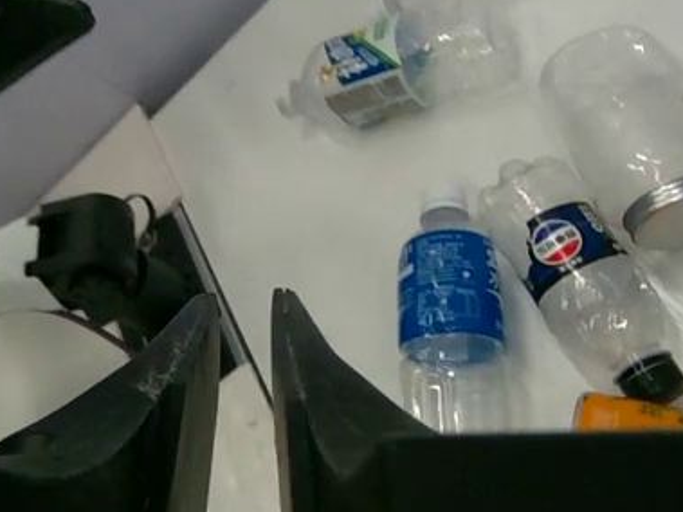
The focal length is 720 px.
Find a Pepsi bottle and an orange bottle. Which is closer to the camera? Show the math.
Pepsi bottle: at (601, 307), depth: about 36.9 cm
Orange bottle: at (597, 411), depth: about 33.2 cm
Comparison: 33.2 < 36.9
Closer to the camera: orange bottle
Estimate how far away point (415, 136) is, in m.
0.555
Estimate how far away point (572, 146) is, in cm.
42.0
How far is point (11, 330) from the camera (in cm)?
78.8
